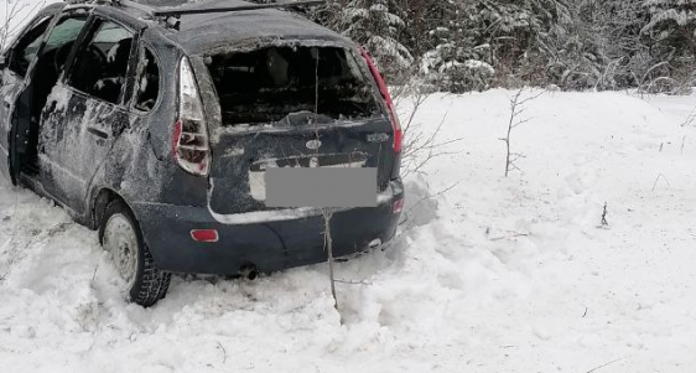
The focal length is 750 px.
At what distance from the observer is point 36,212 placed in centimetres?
549

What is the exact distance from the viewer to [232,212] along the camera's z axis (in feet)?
13.5

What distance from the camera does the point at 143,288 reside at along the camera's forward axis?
4276mm

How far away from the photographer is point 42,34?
592 centimetres

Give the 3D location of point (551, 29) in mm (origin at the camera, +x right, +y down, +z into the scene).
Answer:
(7605, -5898, 28422)

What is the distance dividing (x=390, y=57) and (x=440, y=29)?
14.7 feet

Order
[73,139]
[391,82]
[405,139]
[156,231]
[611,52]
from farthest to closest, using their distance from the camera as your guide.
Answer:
[611,52], [391,82], [405,139], [73,139], [156,231]

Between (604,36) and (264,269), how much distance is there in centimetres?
3495

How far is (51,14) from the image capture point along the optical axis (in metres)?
5.80

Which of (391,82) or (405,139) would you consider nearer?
(405,139)

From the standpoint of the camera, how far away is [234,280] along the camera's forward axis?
4611mm

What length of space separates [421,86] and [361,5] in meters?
11.6

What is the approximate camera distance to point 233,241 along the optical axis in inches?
162

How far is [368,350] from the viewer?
13.3 ft

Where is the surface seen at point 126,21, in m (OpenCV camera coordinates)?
(-1.43, -1.07, 4.74)

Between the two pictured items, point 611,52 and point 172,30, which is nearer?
point 172,30

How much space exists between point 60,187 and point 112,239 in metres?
0.82

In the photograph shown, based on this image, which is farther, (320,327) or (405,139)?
(405,139)

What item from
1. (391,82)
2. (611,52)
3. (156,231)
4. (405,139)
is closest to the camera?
(156,231)

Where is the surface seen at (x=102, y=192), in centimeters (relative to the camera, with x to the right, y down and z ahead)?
(-156, 4, 466)

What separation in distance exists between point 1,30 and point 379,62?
11352mm

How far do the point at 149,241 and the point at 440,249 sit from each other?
6.87ft

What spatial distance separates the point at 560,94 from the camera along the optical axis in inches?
386
